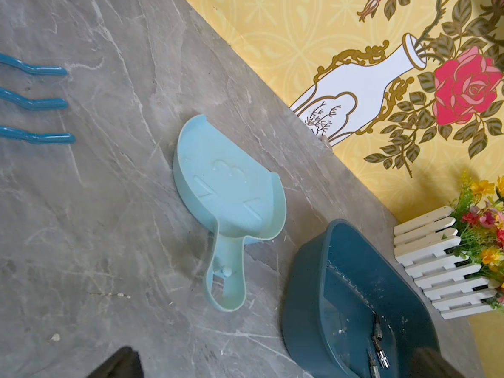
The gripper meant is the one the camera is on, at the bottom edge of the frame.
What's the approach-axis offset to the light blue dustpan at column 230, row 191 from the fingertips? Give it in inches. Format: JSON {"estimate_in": 9.2}
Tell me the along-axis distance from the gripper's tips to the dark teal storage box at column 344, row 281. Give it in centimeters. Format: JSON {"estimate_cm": 25.3}
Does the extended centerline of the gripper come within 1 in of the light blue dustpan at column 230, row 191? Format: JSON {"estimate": false}
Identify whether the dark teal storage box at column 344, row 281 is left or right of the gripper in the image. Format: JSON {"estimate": "right"}
